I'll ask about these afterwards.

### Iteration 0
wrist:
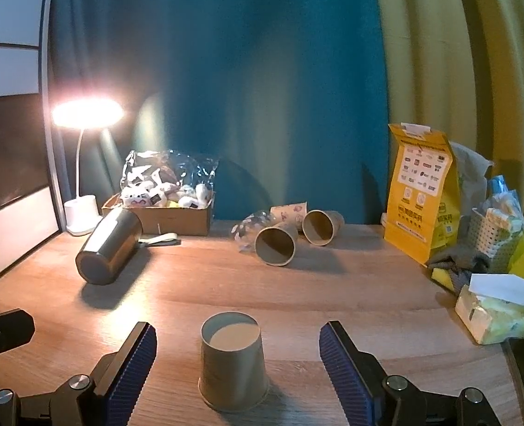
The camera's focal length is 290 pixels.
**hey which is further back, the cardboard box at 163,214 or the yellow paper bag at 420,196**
The cardboard box.

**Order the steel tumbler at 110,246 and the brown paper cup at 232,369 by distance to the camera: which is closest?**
The brown paper cup.

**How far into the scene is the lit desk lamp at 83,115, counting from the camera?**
52cm.


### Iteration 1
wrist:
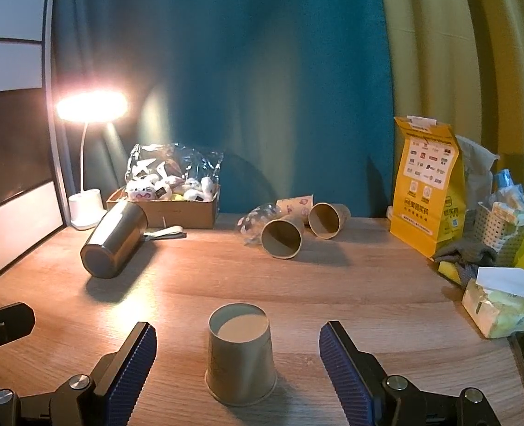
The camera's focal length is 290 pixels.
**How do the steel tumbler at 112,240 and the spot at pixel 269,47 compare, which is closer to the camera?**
The steel tumbler at 112,240.

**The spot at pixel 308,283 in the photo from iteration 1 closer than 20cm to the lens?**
Nope.

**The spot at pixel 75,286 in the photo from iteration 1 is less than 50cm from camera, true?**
Yep.

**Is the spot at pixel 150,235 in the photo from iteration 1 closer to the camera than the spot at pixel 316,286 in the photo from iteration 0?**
Nope.

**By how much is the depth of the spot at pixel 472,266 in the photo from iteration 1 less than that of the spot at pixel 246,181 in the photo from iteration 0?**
34cm.

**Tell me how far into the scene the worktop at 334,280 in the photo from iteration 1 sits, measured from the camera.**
43cm.

